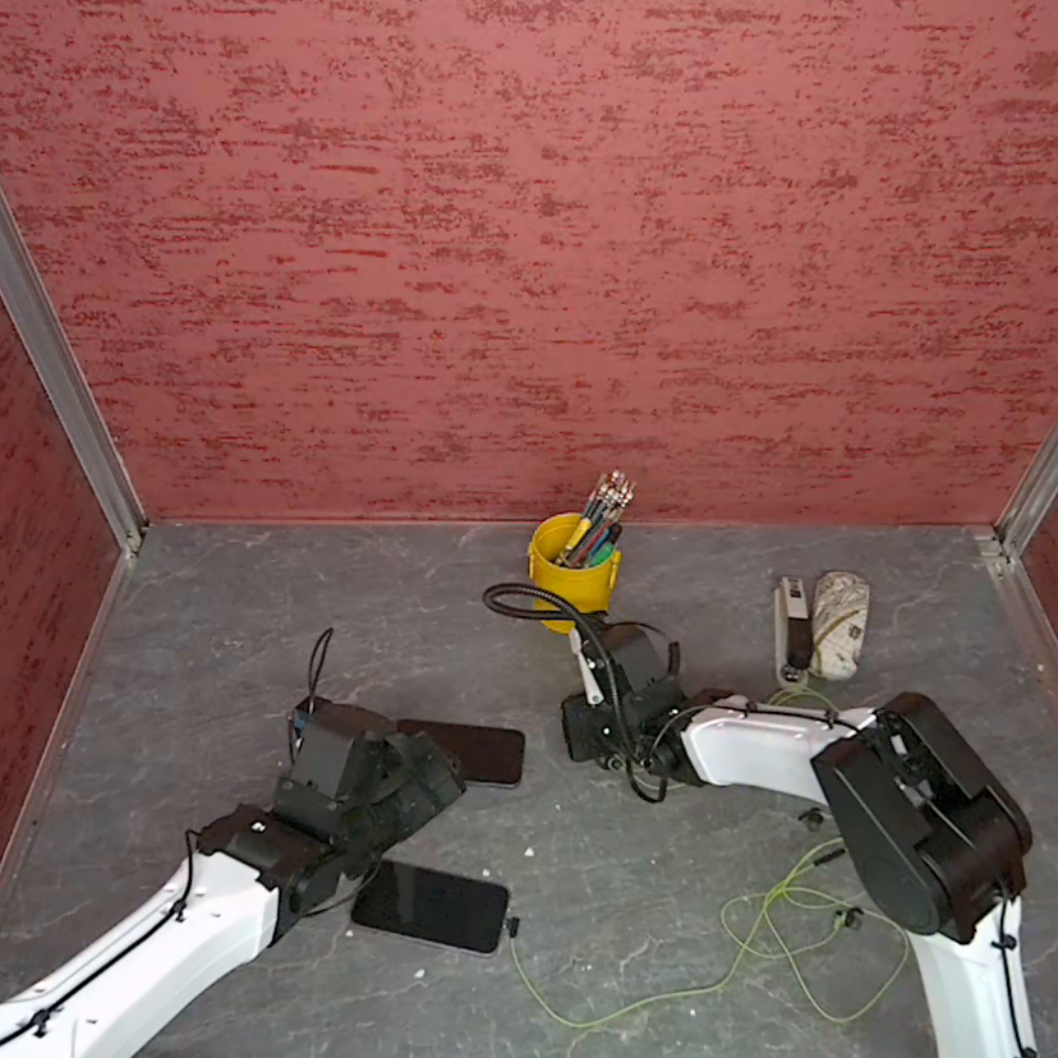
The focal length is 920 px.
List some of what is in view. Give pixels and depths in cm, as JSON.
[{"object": "pens and pencils bunch", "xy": [594, 538], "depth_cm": 105.1}]
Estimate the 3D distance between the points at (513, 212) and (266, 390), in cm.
37.3
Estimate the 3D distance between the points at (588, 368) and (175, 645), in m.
0.59
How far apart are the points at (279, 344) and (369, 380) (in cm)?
10.8
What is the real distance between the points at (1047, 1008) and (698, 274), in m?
0.80
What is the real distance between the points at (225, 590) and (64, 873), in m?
0.39
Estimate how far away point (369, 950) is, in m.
0.89
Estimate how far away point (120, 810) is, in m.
0.97
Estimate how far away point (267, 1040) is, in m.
0.83
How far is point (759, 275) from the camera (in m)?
0.98
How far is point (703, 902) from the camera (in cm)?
91.5
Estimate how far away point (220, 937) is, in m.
0.55
